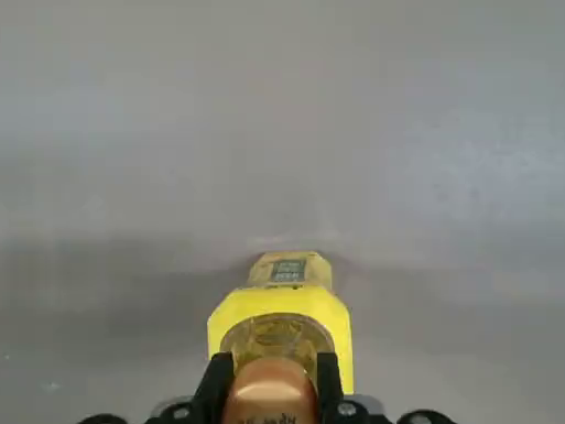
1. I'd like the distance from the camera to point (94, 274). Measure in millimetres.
The camera is 344 mm from point (94, 274).
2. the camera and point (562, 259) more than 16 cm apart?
yes
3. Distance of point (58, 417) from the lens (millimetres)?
Somewhere near 348 mm.
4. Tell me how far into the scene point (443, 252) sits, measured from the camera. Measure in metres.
Close to 0.329 m.
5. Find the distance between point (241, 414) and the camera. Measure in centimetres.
About 12.2 cm from the camera.
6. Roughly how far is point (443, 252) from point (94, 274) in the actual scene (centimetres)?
I'd say 27.7 cm.
